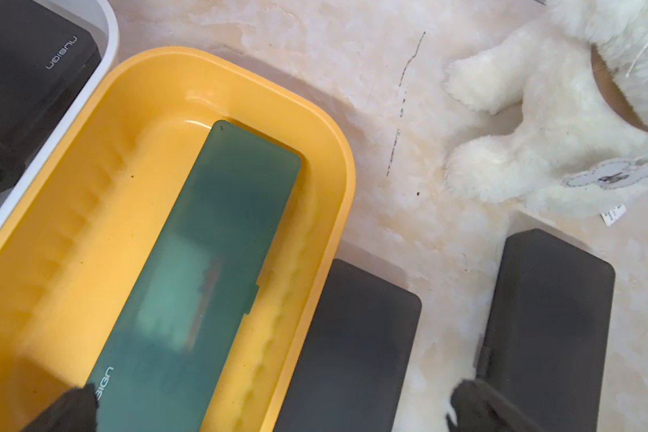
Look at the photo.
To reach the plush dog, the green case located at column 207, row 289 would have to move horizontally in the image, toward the right.
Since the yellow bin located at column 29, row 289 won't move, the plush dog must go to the left in the image to meet it.
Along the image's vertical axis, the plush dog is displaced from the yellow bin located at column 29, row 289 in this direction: up.
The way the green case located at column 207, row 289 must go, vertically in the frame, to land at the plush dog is up.
